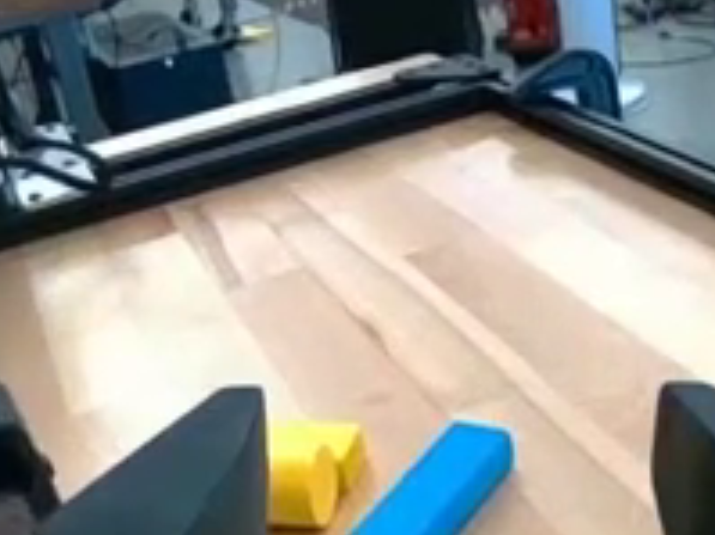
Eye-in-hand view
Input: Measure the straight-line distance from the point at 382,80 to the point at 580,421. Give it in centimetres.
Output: 50.8 centimetres
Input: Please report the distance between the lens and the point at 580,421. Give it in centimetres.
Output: 45.0 centimetres
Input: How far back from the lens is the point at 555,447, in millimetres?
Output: 438 millimetres
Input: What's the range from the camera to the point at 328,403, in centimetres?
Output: 49.4 centimetres
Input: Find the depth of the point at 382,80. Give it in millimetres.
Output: 911 millimetres
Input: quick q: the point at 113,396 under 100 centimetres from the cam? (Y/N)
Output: Y
